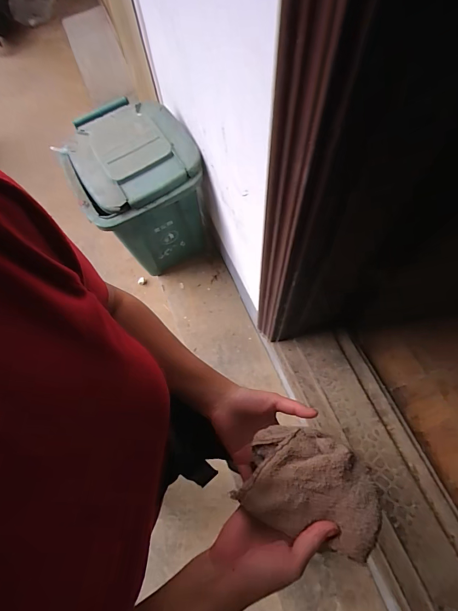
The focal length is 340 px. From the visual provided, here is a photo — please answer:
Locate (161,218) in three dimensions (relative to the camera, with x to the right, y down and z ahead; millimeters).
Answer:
(-232, -300, 1177)

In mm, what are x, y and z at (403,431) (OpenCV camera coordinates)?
(536, 388, 1045)

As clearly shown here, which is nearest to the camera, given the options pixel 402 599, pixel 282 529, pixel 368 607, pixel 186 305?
pixel 282 529

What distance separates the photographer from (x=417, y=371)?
3.860ft

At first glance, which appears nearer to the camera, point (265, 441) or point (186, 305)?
point (265, 441)

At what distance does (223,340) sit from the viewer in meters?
1.445

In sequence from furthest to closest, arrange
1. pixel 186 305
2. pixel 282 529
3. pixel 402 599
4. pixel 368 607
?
pixel 186 305
pixel 368 607
pixel 402 599
pixel 282 529

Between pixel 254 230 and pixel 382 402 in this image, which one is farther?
pixel 254 230

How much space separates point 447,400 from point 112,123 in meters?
1.482

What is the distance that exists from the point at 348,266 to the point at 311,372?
16.84 inches

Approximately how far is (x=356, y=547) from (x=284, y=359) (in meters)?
0.810

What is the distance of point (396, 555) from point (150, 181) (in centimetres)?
128.6

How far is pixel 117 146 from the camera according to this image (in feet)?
3.767

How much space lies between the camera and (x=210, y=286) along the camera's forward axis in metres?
1.525

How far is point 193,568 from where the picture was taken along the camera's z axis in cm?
34.1

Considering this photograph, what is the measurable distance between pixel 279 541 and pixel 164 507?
45.52 inches

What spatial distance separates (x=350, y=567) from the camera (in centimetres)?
110.4

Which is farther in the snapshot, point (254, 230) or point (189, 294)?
point (189, 294)

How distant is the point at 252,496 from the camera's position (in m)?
0.359

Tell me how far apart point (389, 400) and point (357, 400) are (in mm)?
110

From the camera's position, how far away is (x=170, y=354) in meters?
0.461

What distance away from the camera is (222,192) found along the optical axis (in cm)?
110.1

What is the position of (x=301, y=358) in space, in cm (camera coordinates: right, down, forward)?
(23.9, 17.7, 113.1)
